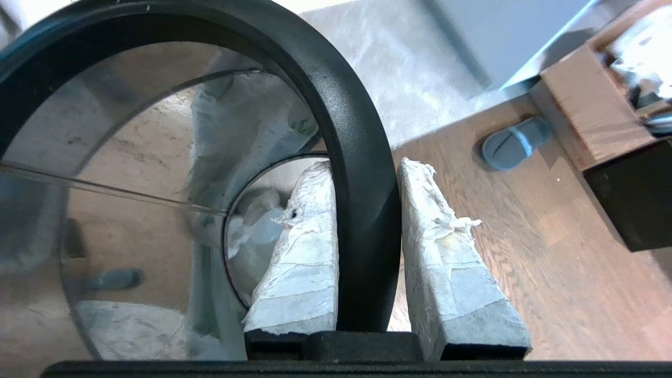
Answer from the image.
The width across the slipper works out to 10.2 centimetres.
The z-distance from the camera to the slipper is 93.7 centimetres.
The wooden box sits 91.6 centimetres from the camera.
